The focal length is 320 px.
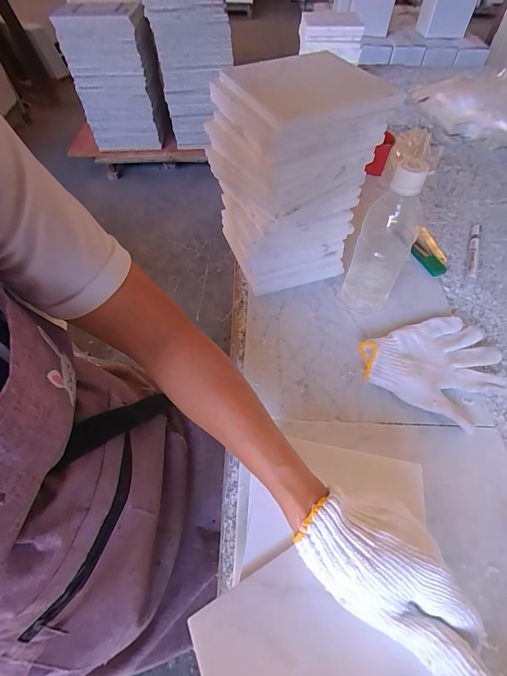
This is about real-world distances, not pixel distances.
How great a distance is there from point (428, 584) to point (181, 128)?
224.4 centimetres

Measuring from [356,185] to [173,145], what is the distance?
1933 millimetres

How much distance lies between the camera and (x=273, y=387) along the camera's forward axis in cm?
40.8

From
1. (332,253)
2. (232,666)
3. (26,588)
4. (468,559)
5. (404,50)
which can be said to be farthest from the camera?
(404,50)

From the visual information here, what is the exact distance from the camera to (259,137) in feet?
1.083

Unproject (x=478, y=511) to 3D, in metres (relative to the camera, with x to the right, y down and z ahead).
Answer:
(0.232, 0.179, 0.328)

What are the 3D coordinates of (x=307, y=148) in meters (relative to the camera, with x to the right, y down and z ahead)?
(0.056, -0.196, 0.330)

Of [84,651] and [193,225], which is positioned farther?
[193,225]

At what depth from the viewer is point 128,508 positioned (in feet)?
1.070

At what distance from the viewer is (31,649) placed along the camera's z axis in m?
0.279

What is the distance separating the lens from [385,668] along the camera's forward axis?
0.656 feet

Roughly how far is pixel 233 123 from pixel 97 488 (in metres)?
0.420

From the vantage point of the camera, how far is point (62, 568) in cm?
27.0

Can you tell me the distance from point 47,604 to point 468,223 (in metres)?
0.800

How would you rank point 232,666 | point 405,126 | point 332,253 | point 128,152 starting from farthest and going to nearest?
point 128,152 → point 405,126 → point 332,253 → point 232,666

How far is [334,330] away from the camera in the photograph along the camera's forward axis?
0.458 m

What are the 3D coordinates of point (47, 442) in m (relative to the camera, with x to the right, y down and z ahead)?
(-0.133, 0.067, 0.205)

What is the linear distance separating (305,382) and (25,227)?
0.324m

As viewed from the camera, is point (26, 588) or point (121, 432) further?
point (121, 432)

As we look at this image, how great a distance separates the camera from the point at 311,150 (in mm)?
334

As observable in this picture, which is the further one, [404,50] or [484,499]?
[404,50]

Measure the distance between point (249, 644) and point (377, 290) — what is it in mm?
410

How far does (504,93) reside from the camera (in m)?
0.730
